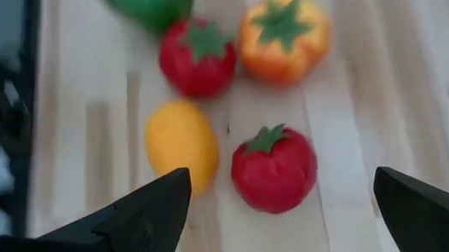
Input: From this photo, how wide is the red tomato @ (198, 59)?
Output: Roughly 0.064 metres.
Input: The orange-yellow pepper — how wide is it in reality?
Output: Roughly 0.076 metres.
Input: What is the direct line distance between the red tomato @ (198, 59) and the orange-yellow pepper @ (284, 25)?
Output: Roughly 0.074 metres.
